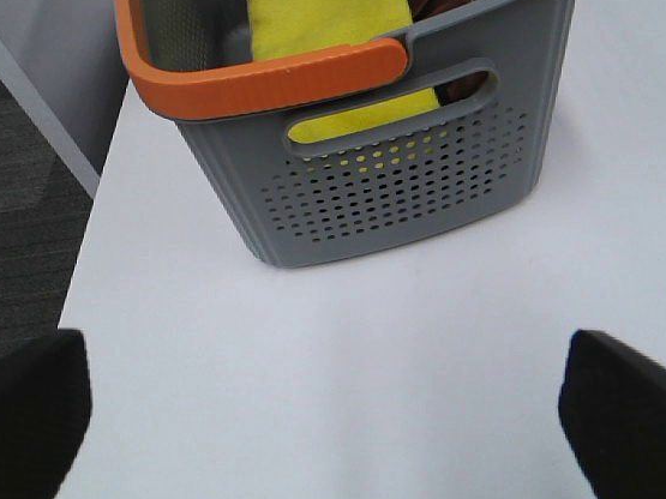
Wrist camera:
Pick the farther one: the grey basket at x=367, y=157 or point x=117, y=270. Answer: point x=117, y=270
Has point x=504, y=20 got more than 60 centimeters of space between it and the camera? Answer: no
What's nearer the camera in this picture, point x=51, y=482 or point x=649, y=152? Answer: point x=51, y=482
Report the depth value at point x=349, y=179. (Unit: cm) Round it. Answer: around 36 centimeters
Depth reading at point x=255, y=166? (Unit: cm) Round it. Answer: around 34 centimeters
